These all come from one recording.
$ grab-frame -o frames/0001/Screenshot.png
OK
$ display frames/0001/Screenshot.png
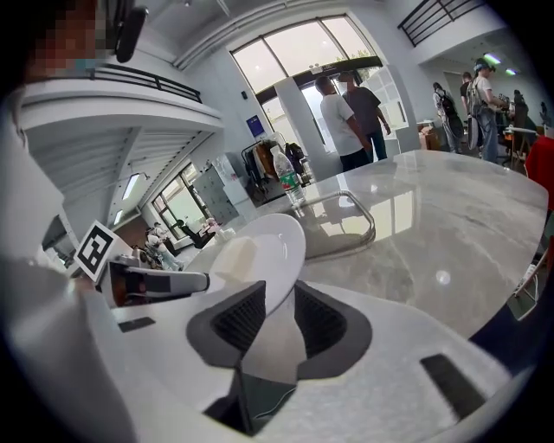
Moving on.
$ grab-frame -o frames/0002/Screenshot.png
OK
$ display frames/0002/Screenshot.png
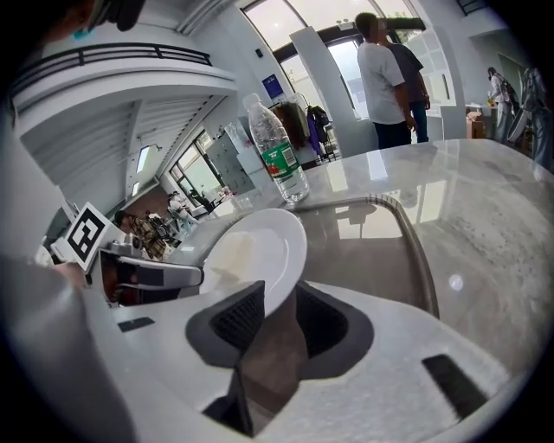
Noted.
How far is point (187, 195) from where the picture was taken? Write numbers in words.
sixteen feet
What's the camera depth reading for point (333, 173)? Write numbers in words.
one foot
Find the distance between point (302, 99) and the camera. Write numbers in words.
six feet
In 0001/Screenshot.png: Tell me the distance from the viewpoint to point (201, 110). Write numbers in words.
seven feet
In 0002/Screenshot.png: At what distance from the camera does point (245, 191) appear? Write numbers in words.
eleven feet
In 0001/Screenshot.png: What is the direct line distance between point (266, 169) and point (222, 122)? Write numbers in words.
six feet
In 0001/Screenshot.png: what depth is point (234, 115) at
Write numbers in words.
nine feet
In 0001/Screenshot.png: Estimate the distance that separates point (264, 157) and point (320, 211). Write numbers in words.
eight feet
